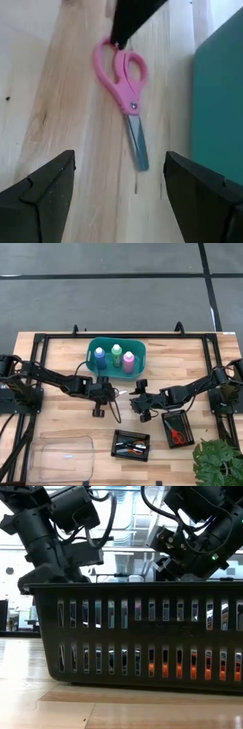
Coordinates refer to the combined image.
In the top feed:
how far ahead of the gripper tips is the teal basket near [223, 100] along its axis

88 mm

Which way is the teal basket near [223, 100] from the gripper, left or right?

right

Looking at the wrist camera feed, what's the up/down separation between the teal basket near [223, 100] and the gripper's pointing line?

7 mm up

